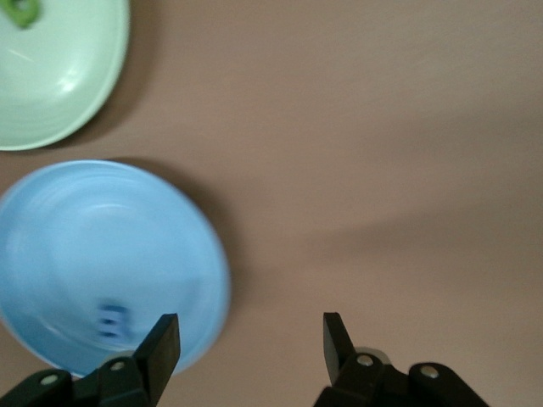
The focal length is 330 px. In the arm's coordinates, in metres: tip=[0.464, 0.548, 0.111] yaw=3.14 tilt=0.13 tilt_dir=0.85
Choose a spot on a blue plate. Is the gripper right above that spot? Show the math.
Blue plate: pixel (108, 250)
Going straight down, the gripper lands at: (270, 247)
Offset right in the image ≈ -0.140 m
Offset up in the image ≈ -0.003 m
Image right, in the arm's axes = (cos(yaw), sin(yaw)) = (cos(3.14), sin(3.14)) = (-1.000, 0.002)
Image up, in the arm's axes = (-sin(yaw), cos(yaw)) = (-0.002, -1.000)
Move = offset right · image right + offset up · image up = -0.140 · (-1.000, 0.002) + (-0.003) · (-0.002, -1.000) = (0.140, 0.003) m
New position = tip + move = (0.464, 0.548) + (0.140, 0.003) = (0.604, 0.551) m
Length of the move = √(0.140² + 0.003²) = 0.140 m
Lined up (within 0.02 m)? 0.140 ≥ 0.02, so no
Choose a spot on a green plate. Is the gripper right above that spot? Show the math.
Green plate: pixel (61, 64)
Going straight down, the gripper lands at: (270, 247)
Offset right in the image ≈ -0.157 m
Offset up in the image ≈ 0.148 m
Image right, in the arm's axes = (cos(yaw), sin(yaw)) = (cos(3.14), sin(3.14)) = (-1.000, 0.002)
Image up, in the arm's axes = (-sin(yaw), cos(yaw)) = (-0.002, -1.000)
Move = offset right · image right + offset up · image up = -0.157 · (-1.000, 0.002) + 0.148 · (-0.002, -1.000) = (0.157, -0.148) m
New position = tip + move = (0.464, 0.548) + (0.157, -0.148) = (0.621, 0.400) m
Length of the move = √(0.157² + (-0.148)²) = 0.216 m
Lined up (within 0.02 m)? 0.216 ≥ 0.02, so no
